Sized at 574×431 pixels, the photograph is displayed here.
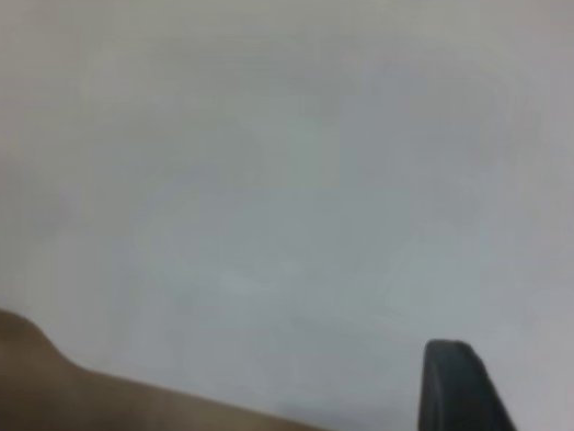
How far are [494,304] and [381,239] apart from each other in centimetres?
9.2

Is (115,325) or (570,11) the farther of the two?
(570,11)

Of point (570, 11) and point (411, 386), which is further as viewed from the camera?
point (570, 11)

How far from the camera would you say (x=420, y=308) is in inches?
19.01

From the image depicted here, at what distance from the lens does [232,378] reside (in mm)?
463

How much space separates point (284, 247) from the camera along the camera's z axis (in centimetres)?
48.8

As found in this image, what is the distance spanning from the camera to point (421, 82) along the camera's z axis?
525 millimetres

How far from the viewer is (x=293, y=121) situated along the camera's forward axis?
20.16 inches

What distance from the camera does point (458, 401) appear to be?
99mm

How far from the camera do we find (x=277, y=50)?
525 mm

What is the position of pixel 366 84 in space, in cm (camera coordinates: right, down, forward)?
(6.1, -10.1, 52.2)

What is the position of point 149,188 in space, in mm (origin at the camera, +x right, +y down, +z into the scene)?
(-102, -20, 493)

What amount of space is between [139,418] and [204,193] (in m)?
0.17

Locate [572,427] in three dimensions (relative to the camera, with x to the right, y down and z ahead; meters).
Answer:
(0.196, 0.146, 0.468)

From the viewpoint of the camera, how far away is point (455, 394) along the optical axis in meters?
0.10

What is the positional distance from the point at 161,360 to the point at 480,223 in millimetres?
253

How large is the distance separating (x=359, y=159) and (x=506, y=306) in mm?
150

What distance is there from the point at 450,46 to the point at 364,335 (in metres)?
0.24

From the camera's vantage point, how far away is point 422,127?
0.52 m

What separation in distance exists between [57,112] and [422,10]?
29.6 cm
